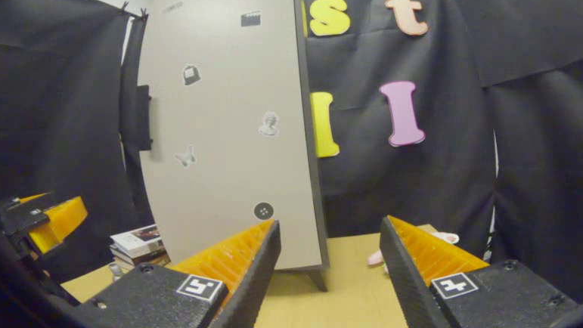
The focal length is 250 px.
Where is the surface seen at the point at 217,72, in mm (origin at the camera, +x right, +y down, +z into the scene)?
(-93, -121, 263)

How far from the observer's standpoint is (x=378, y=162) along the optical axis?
64.3cm

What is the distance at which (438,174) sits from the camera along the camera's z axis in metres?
0.613

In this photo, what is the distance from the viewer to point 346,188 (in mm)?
679

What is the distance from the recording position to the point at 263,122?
0.271 metres

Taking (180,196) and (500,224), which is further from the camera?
(500,224)

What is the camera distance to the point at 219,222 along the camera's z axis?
0.944 ft

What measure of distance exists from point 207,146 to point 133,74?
2.308 feet

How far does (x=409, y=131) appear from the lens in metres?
0.607

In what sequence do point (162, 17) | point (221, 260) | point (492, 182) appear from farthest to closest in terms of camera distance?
point (492, 182), point (162, 17), point (221, 260)

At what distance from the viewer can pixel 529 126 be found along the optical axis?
37.9 centimetres

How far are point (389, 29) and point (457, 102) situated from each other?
330mm

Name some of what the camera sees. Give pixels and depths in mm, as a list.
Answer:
- cabinet [228, 122]: 272 mm

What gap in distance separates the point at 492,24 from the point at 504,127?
34.3 centimetres

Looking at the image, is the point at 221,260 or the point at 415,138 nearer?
the point at 221,260

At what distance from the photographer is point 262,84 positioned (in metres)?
0.265

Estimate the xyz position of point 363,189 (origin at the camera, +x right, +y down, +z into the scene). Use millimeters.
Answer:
(203, 87, 670)

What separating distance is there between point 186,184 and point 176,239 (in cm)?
9.3
